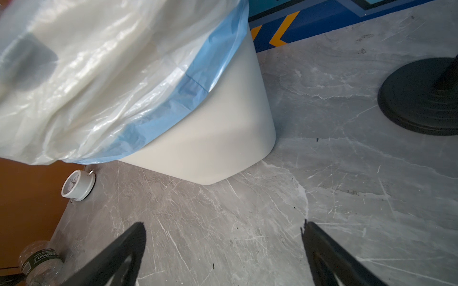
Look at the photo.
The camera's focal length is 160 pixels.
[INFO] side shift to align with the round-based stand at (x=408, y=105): Right by 262 mm.
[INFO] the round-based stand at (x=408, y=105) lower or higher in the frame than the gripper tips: Higher.
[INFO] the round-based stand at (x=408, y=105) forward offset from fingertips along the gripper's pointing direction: 156 mm.
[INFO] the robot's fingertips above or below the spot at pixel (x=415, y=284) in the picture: Above.
